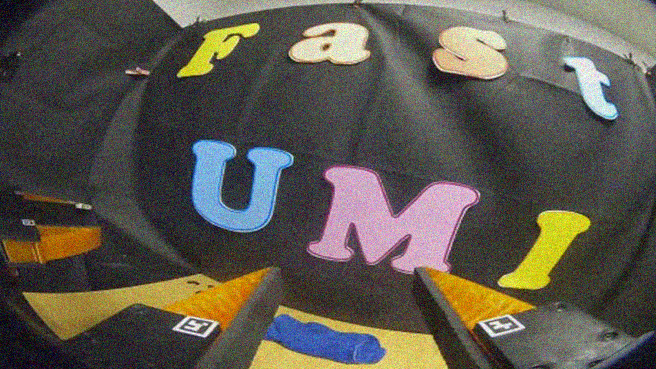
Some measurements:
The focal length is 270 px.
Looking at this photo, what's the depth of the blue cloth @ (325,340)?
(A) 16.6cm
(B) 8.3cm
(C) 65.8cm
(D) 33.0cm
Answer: C
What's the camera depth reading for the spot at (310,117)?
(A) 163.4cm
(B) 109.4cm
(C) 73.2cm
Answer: C
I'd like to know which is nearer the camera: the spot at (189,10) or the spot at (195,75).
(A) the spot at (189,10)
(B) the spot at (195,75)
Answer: B
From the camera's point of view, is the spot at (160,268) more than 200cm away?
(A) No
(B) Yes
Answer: A
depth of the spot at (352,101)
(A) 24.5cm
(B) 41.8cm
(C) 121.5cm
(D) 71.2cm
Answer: D
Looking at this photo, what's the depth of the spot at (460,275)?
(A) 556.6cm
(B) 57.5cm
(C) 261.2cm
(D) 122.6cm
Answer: B
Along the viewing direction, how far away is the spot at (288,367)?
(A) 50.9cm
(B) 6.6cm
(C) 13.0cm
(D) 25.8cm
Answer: A
